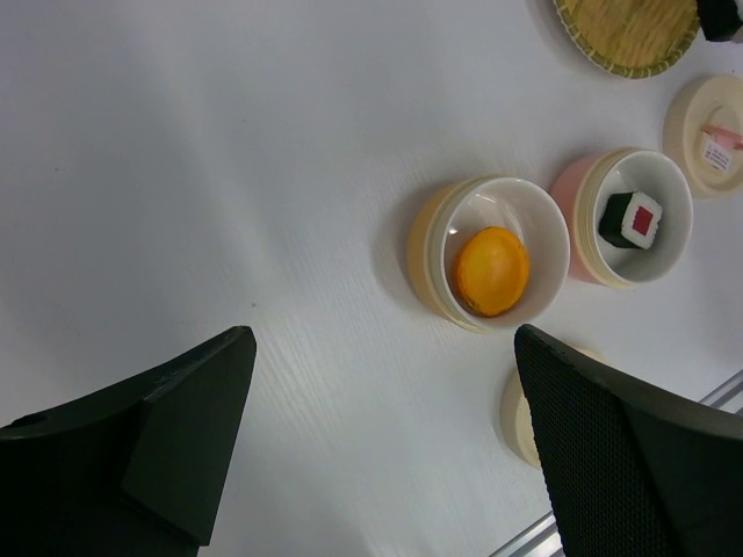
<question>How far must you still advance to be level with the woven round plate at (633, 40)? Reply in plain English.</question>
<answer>The woven round plate at (633, 40) is 33.4 cm ahead.</answer>
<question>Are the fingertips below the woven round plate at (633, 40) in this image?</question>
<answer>Yes.</answer>
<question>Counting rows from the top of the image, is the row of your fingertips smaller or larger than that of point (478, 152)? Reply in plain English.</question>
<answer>The row number is larger for the fingertips.</answer>
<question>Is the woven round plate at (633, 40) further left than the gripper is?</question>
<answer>no</answer>
